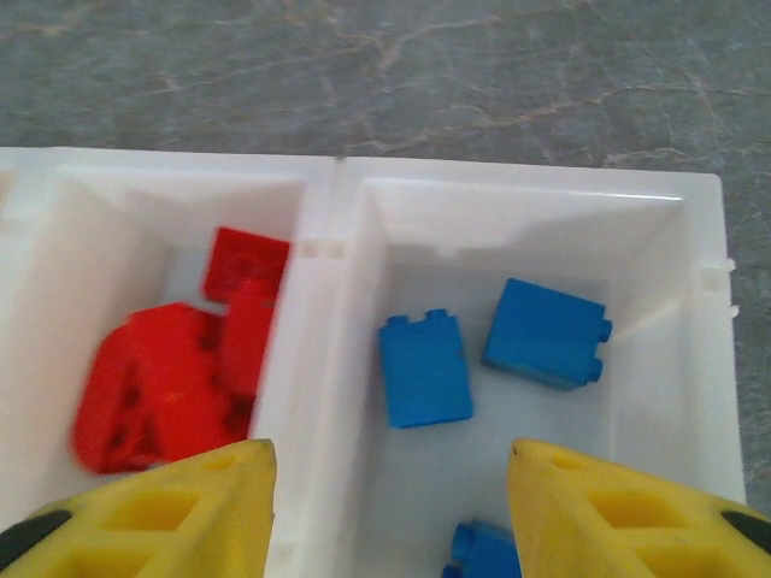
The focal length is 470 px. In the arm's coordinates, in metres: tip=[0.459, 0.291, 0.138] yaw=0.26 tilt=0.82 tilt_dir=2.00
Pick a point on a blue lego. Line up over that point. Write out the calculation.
Blue lego: at (483, 547)
Where the gripper would land: (438, 458)
Offset right in the picture ≈ 0.017 m
Offset up in the picture ≈ -0.028 m
Picture right, in the arm's axes = (cos(yaw), sin(yaw)) = (cos(0.26), sin(0.26)) = (0.966, 0.257)
Picture up, in the arm's axes = (-sin(yaw), cos(yaw)) = (-0.257, 0.966)
Move = offset right × picture right + offset up × picture up = 0.017 × (0.966, 0.257) + (-0.028) × (-0.257, 0.966) = (0.024, -0.023) m
New position = tip + move = (0.459, 0.291) + (0.024, -0.023) = (0.483, 0.268) m
Length of the move = √(0.024² + (-0.023)²) = 0.033 m
Lined up to begin with (within 0.02 m)? 0.033 ≥ 0.02, so no
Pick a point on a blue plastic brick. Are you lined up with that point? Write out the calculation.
Blue plastic brick: at (424, 367)
Where the gripper would land: (438, 458)
Offset right in the picture ≈ -0.001 m
Offset up in the picture ≈ 0.033 m
Picture right, in the arm's axes = (cos(yaw), sin(yaw)) = (cos(0.26), sin(0.26)) = (0.966, 0.257)
Picture up, in the arm's axes = (-sin(yaw), cos(yaw)) = (-0.257, 0.966)
Move = offset right × picture right + offset up × picture up = -0.001 × (0.966, 0.257) + 0.033 × (-0.257, 0.966) = (-0.009, 0.032) m
New position = tip + move = (0.459, 0.291) + (-0.009, 0.032) = (0.450, 0.323) m
Length of the move = √((-0.009)² + 0.032²) = 0.033 m
Lined up (within 0.02 m)? 0.033 ≥ 0.02, so no
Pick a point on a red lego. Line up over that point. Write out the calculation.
Red lego: at (242, 255)
Where the gripper would land: (438, 458)
Offset right in the picture ≈ -0.082 m
Offset up in the picture ≈ 0.085 m
Picture right, in the arm's axes = (cos(yaw), sin(yaw)) = (cos(0.26), sin(0.26)) = (0.966, 0.257)
Picture up, in the arm's axes = (-sin(yaw), cos(yaw)) = (-0.257, 0.966)
Move = offset right × picture right + offset up × picture up = -0.082 × (0.966, 0.257) + 0.085 × (-0.257, 0.966) = (-0.101, 0.061) m
New position = tip + move = (0.459, 0.291) + (-0.101, 0.061) = (0.358, 0.352) m
Length of the move = √((-0.101)² + 0.061²) = 0.118 m
Lined up to begin with (within 0.02 m)? 0.118 ≥ 0.02, so no
